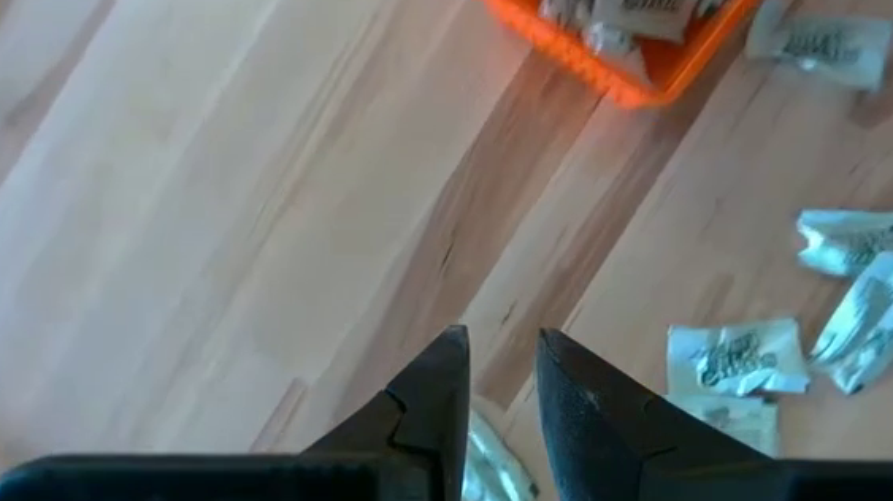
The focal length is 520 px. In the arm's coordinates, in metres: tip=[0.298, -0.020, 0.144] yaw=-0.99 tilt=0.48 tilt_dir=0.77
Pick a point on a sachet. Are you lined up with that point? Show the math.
Sachet: pixel (497, 471)
Spot straight below the gripper: (512, 340)
Error right in the image ≈ -0.008 m
Error up in the image ≈ -0.063 m
Image right, in the arm's axes = (cos(yaw), sin(yaw)) = (cos(-0.99), sin(-0.99)) = (0.549, -0.836)
Image up, in the arm's axes = (-sin(yaw), cos(yaw)) = (0.836, 0.549)
Move = error right · image right + error up · image up = -0.008 · (0.549, -0.836) + (-0.063) · (0.836, 0.549) = (-0.057, -0.028) m
Goal = tip + move = (0.298, -0.020) + (-0.057, -0.028) = (0.241, -0.048) m
Length of the move = √((-0.057)² + (-0.028)²) = 0.064 m
Lined up (within 0.02 m)? 0.064 ≥ 0.02, so no
